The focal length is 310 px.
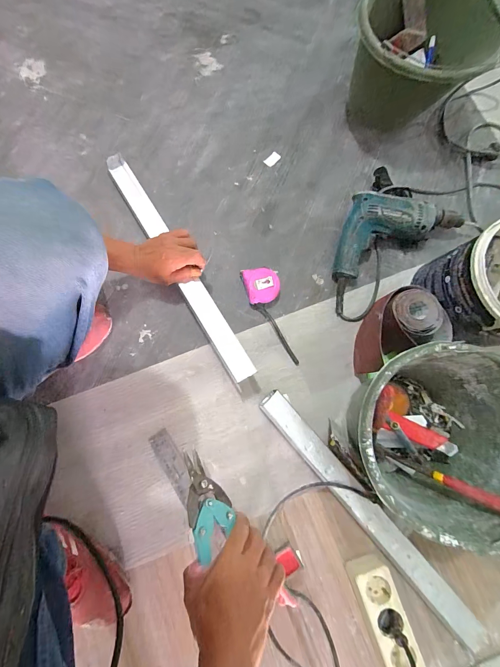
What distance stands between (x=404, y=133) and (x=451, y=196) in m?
0.17

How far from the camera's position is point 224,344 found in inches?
21.33

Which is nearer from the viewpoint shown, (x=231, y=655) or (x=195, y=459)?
(x=231, y=655)

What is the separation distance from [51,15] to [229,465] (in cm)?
108.9

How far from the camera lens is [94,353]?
0.55 m

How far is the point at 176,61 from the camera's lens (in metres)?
0.65

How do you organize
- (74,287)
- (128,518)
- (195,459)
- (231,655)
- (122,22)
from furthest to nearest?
(122,22)
(128,518)
(195,459)
(231,655)
(74,287)

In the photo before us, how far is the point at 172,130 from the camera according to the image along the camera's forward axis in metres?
0.63

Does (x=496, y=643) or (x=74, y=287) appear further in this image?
(x=496, y=643)

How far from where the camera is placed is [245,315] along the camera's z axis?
0.60 m

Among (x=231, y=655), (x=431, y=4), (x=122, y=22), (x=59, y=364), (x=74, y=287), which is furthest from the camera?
(x=122, y=22)

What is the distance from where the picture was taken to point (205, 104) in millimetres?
643

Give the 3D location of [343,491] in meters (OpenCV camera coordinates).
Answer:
(0.141, 0.254, 0.544)

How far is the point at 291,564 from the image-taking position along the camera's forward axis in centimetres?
53.8

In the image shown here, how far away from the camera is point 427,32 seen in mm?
623

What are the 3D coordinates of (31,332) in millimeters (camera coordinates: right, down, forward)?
(-152, 0, 192)

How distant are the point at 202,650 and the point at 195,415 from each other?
0.29 m

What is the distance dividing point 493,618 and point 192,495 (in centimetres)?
51.0

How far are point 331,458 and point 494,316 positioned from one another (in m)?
0.31

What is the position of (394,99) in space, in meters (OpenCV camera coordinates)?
(0.287, -0.482, 0.652)

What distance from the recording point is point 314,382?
59.6 centimetres

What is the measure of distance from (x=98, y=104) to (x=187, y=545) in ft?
2.92

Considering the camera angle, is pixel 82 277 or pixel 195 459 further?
pixel 195 459
